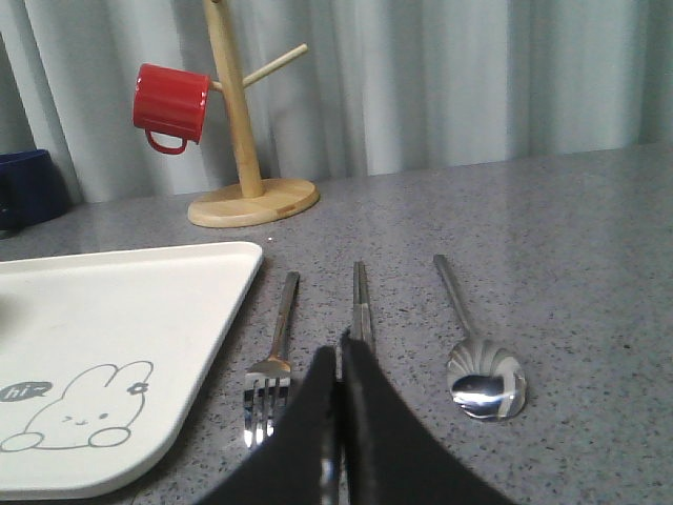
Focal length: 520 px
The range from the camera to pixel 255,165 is 22.9 inches.
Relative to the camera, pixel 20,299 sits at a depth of 16.7 inches.
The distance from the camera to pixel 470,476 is 2.6 inches.
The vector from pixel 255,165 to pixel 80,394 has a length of 13.4 inches.
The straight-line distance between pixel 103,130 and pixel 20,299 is 12.7 inches.
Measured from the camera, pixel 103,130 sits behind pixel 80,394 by 15.3 inches.
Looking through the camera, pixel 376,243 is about 17.7 inches away.
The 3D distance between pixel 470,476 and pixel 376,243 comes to 15.2 inches.
